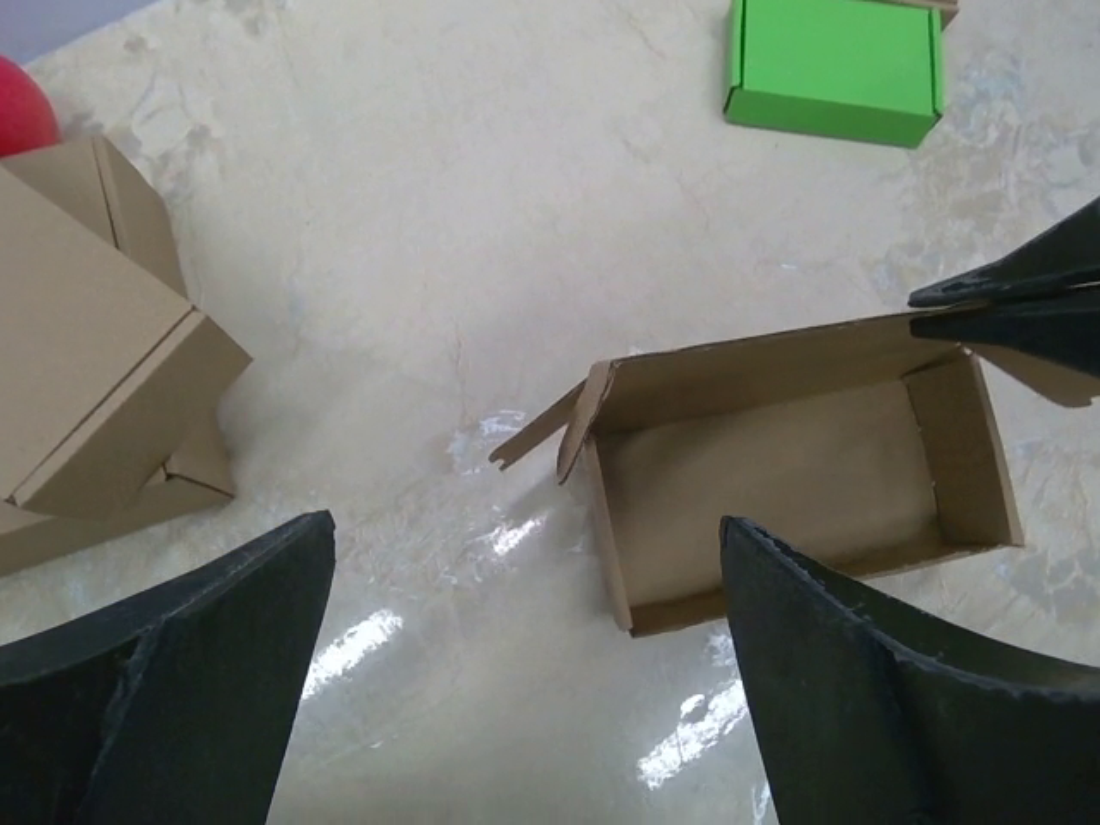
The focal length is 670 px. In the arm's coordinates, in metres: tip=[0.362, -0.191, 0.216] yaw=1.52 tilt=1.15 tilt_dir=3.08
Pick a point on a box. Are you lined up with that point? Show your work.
Box: at (772, 473)
Where the gripper would land if it went straight down: (532, 585)
Gap right in the image ≈ 0.128 m
Gap up in the image ≈ 0.058 m
Image right, in the arm's axes = (cos(yaw), sin(yaw)) = (cos(1.52), sin(1.52)) = (0.051, 0.999)
Image up, in the arm's axes = (-sin(yaw), cos(yaw)) = (-0.999, 0.051)
Move = gap right * image right + gap up * image up = 0.128 * (0.051, 0.999) + 0.058 * (-0.999, 0.051) = (-0.051, 0.131) m
New position = tip + move = (0.362, -0.191) + (-0.051, 0.131) = (0.311, -0.060) m
Distance to move = sqrt((-0.051)^2 + 0.131^2) = 0.141 m
Lined up (within 0.02 m)? 0.141 >= 0.02, so no
